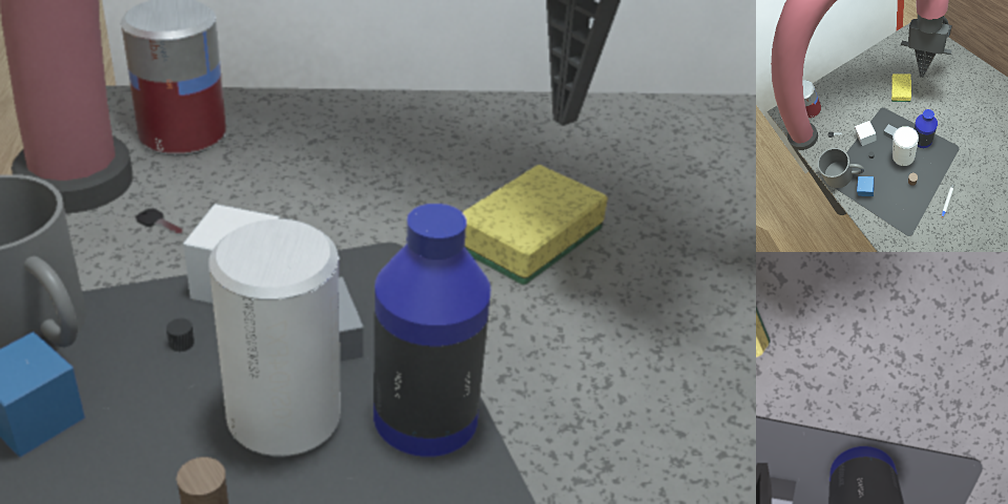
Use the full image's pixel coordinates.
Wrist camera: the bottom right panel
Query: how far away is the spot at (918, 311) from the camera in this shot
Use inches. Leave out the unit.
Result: 9.4
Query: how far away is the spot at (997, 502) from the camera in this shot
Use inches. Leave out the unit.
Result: 12.9
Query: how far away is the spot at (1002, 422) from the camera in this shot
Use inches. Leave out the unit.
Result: 11.4
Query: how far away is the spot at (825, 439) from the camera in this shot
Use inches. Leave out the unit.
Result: 10.7
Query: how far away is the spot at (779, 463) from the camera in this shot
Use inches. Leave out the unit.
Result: 10.9
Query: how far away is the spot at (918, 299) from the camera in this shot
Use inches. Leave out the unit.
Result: 9.3
